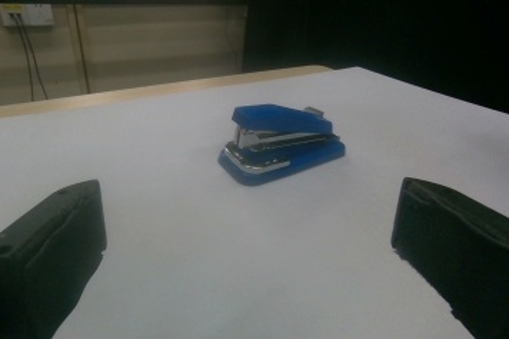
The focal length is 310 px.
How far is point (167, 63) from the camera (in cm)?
160.1
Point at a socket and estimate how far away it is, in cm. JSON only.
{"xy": [35, 13], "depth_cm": 117.9}
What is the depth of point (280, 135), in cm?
29.4
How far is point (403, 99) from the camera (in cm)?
49.3
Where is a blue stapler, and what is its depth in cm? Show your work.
Location: (285, 140)
Endpoints: (221, 154), (328, 121)
Apparent span = √((328 - 221)² + (154 - 121)²) = 112 px
Physical span ≈ 11.3 cm
Distance = focal length × physical span / apparent span = 310 × 11.3 / 112 = 31.3 cm
